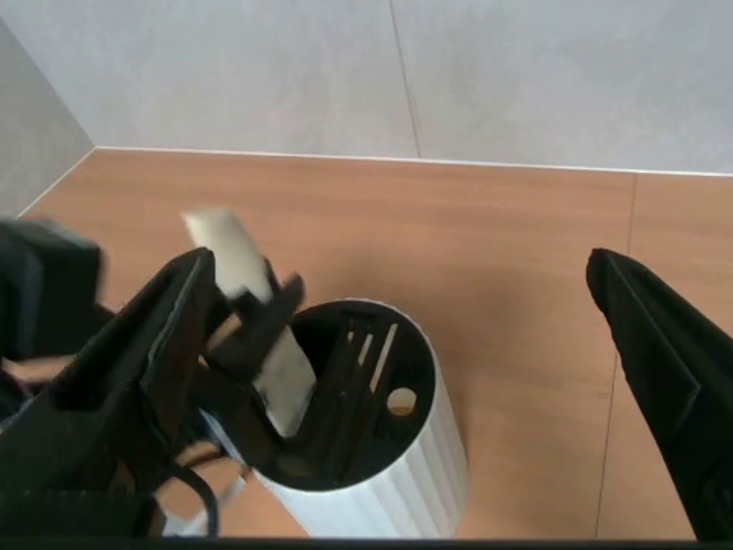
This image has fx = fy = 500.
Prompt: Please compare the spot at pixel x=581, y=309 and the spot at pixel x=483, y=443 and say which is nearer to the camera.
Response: spot at pixel x=483, y=443

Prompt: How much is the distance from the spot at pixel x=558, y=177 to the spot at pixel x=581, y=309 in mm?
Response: 217

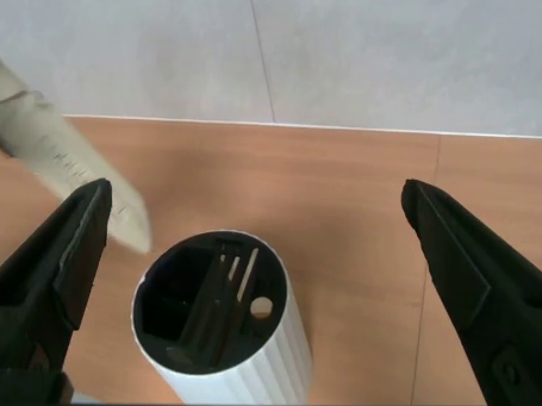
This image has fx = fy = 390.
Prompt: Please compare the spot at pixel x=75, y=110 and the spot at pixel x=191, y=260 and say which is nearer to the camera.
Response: spot at pixel x=191, y=260

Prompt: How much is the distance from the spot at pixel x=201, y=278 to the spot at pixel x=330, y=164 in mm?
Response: 428

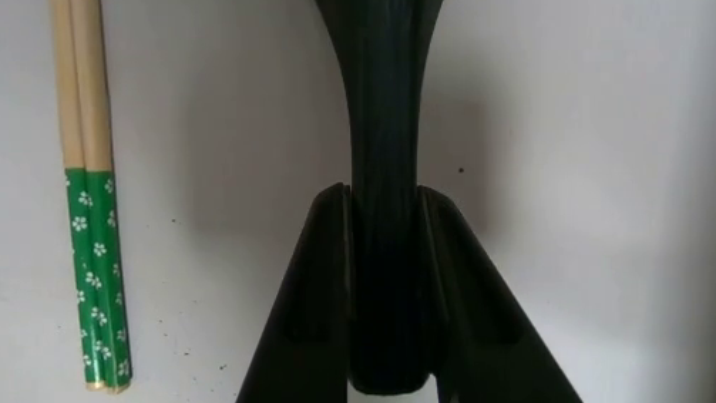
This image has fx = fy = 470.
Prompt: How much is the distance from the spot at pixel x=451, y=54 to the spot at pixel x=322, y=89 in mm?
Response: 41

